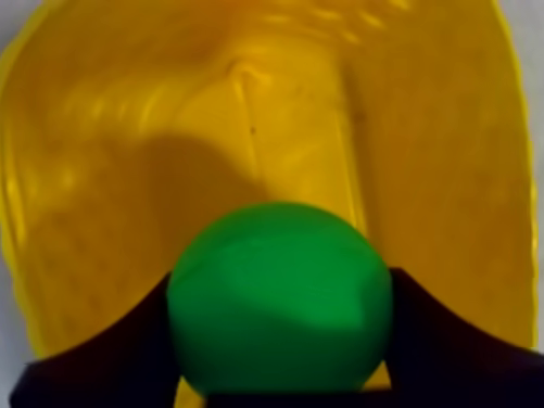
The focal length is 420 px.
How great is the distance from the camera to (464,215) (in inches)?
6.56

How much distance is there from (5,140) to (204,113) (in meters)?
0.117

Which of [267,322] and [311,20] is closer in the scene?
[267,322]

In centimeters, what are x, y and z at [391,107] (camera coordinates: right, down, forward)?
(6.0, -4.9, 20.3)

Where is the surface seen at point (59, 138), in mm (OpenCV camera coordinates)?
(-86, -27, 153)

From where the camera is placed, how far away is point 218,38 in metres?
0.197

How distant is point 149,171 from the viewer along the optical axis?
216 millimetres

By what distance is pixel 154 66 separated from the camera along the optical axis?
7.52 inches

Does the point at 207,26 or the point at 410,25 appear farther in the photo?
the point at 207,26

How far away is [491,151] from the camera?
0.470 ft

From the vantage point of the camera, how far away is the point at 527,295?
0.135 m

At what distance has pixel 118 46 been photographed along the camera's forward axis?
155mm

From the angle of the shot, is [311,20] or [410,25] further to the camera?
[311,20]

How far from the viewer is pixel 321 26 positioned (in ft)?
0.635

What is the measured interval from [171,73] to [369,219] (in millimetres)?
135

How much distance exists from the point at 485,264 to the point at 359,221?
90 mm

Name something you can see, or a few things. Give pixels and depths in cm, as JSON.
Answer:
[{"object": "pear", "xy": [280, 298], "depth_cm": 10.1}]

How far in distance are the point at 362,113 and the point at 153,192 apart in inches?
4.75
